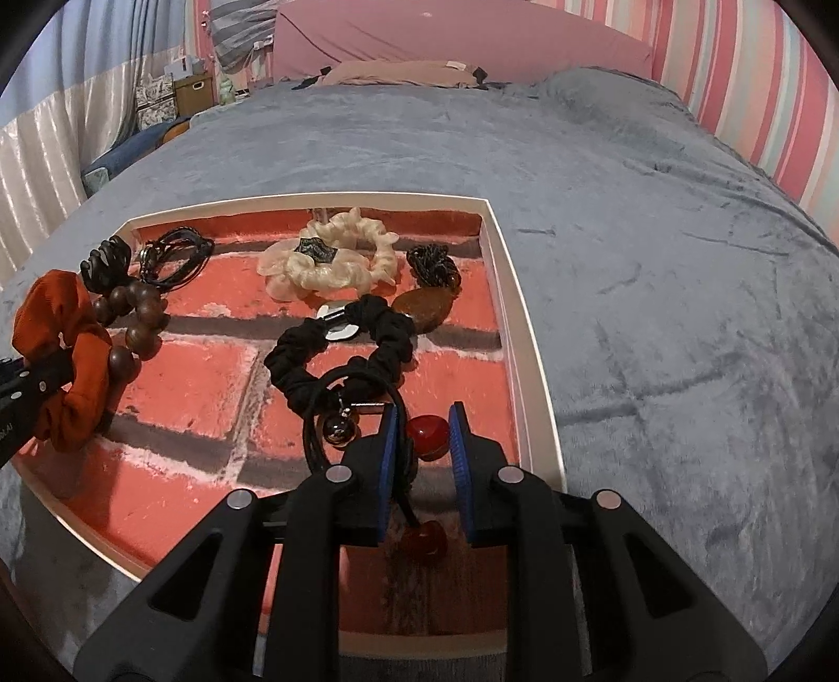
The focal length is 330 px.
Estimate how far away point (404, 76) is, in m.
1.046
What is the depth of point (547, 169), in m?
0.370
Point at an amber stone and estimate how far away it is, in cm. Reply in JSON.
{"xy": [426, 306], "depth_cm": 17.1}
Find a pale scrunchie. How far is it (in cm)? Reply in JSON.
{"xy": [289, 273], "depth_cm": 16.4}
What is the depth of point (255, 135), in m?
0.469
